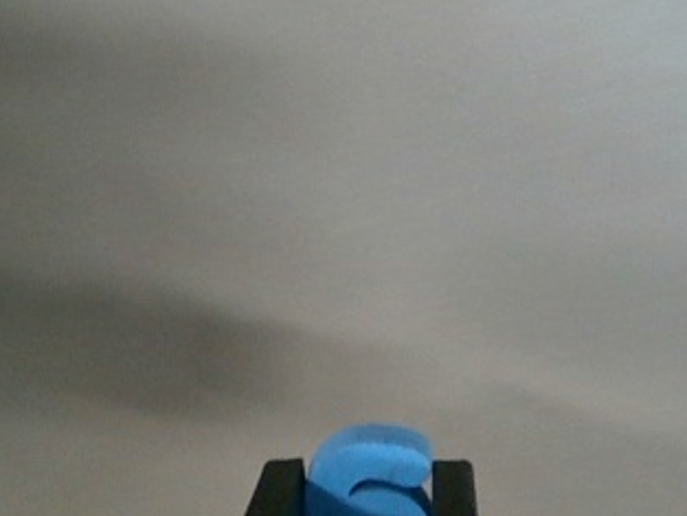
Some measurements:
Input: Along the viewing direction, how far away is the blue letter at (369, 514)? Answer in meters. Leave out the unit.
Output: 0.148
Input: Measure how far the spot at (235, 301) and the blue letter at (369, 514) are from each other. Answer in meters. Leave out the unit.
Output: 0.094
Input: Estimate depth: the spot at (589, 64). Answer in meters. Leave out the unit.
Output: 0.212
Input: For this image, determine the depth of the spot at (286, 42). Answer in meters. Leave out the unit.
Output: 0.212
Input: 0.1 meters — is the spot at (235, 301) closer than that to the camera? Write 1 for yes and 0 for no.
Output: 0
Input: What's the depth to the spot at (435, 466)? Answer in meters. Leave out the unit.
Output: 0.156
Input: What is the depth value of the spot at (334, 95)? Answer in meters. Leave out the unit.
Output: 0.215
